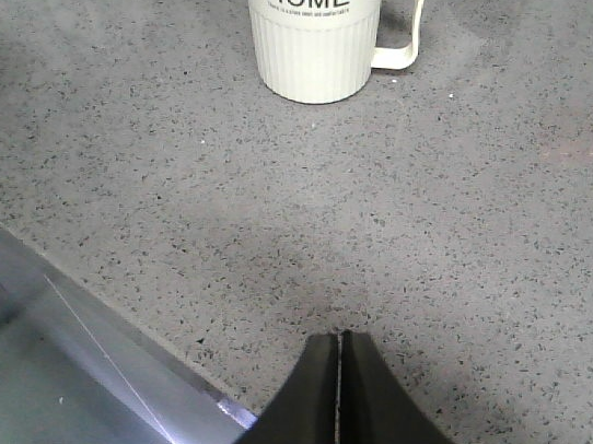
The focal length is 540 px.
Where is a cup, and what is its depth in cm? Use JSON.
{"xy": [317, 54], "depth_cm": 29.8}
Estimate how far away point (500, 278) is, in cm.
27.4
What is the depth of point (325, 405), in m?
0.08
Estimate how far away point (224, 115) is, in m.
0.33
